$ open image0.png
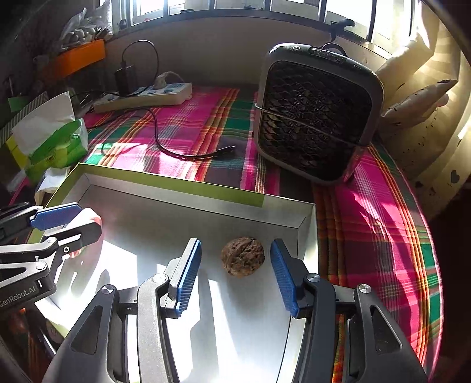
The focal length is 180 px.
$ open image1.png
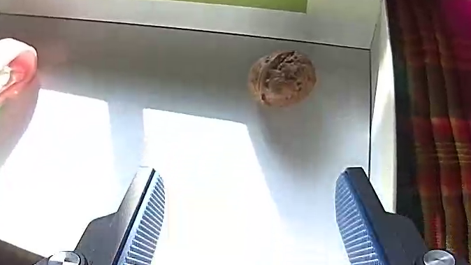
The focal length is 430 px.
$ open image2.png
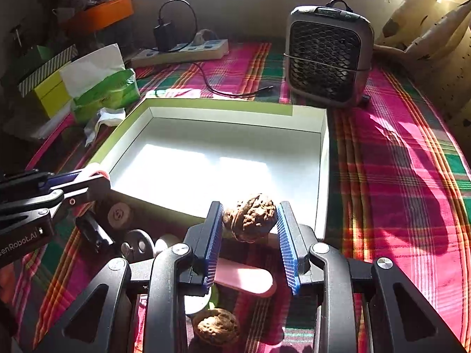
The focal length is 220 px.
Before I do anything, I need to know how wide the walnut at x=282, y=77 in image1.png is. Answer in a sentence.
The real-world width of the walnut at x=282, y=77 in image1.png is close to 1.2 inches.
